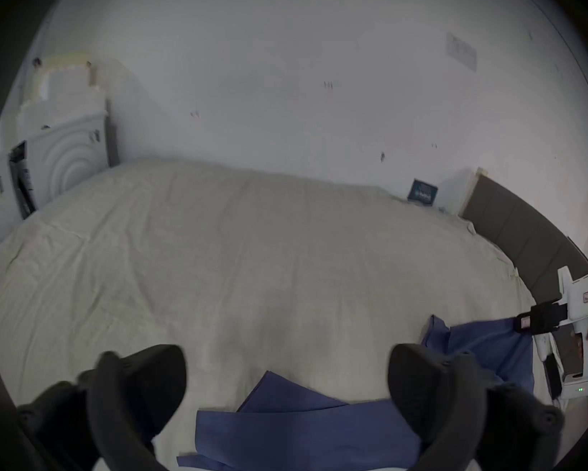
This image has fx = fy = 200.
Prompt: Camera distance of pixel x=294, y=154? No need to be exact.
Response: Looks like 0.95 m.

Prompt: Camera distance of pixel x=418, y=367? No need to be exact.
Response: Looks like 0.06 m.

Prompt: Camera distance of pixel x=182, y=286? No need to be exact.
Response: Looks like 0.30 m.

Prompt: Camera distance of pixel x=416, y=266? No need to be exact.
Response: Looks like 0.46 m.

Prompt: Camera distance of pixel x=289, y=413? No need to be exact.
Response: Looks like 0.18 m.

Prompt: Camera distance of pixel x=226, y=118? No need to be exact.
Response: Looks like 0.87 m.

